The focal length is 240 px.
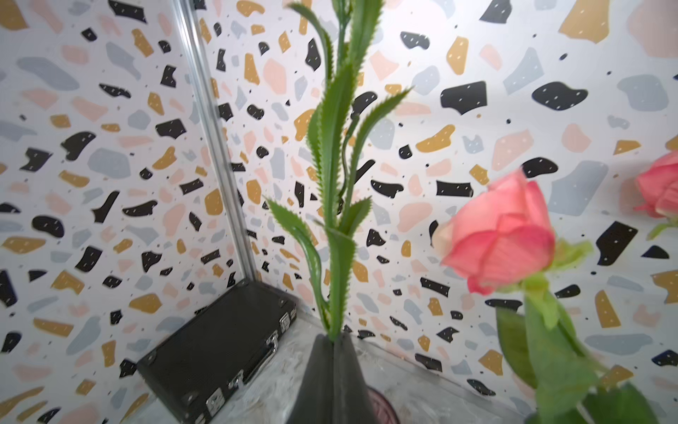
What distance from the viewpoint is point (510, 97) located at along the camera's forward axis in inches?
12.01

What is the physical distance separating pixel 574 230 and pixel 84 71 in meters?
0.789

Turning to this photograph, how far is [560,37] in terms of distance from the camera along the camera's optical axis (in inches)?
10.49

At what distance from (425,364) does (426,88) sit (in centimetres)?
53.1

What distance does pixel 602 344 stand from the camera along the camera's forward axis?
348 millimetres

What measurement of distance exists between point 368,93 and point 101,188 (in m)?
0.510

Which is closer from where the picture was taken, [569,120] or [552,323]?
[552,323]

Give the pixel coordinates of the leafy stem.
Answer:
(338, 219)

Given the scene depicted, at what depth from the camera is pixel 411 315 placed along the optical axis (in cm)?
50.8

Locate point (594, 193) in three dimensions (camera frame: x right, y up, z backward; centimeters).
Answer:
(32.6, 2.0, -29.7)

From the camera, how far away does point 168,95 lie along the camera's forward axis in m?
0.507

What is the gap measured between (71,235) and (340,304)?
56.0 centimetres

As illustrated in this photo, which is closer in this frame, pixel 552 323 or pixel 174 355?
pixel 552 323

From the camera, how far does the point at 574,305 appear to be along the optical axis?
349mm

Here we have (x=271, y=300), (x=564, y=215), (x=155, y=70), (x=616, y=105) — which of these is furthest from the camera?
(x=271, y=300)

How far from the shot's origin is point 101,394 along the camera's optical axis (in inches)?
18.77

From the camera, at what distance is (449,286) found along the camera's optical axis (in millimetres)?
441

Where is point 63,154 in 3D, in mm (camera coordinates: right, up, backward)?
(-450, 86, -394)
